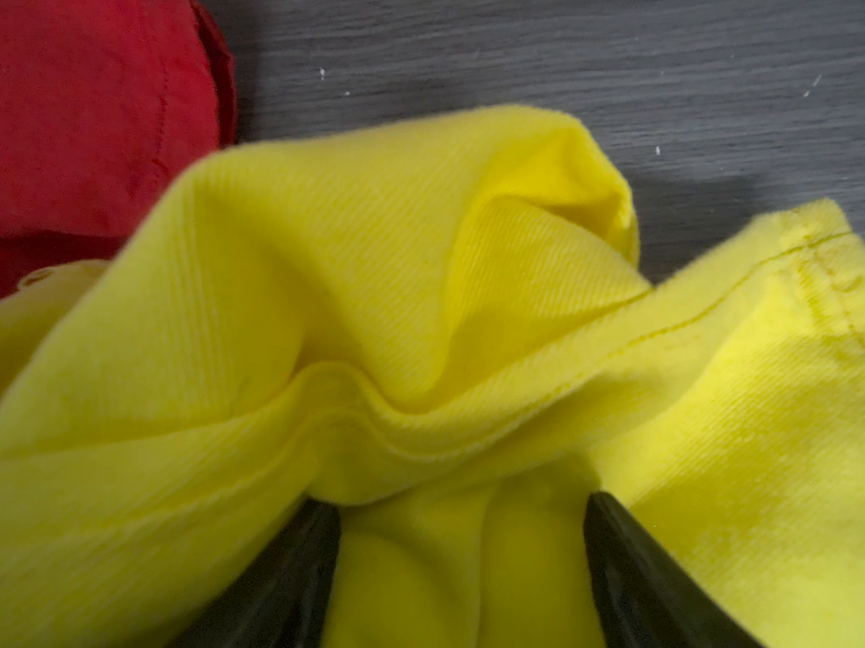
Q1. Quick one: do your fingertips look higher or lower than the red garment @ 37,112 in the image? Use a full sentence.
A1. In the image, the fingertips appear lower than the red garment @ 37,112.

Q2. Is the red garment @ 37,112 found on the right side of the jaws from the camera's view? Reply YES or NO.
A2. NO

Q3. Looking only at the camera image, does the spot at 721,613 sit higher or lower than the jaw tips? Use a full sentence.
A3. In the camera image, the spot at 721,613 appears lower than the jaw tips.

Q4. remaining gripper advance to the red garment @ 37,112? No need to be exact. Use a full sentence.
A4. The gripper's remaining advance to be level with the red garment @ 37,112 is 2 in.

